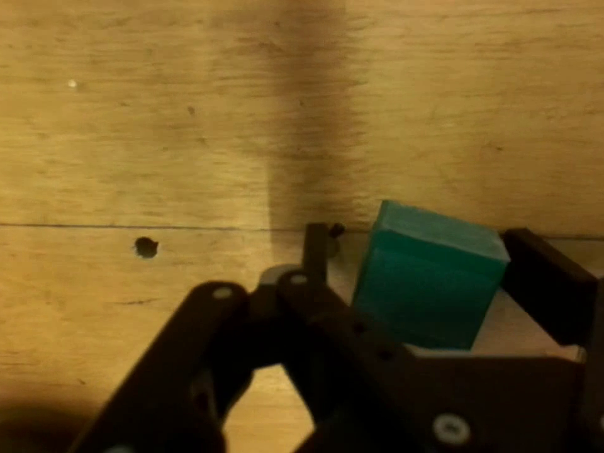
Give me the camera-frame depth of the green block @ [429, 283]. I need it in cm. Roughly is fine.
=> Its depth is about 14 centimeters.
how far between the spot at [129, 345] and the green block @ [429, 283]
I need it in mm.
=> Roughly 139 millimeters.
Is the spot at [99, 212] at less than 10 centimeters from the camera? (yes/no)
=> no
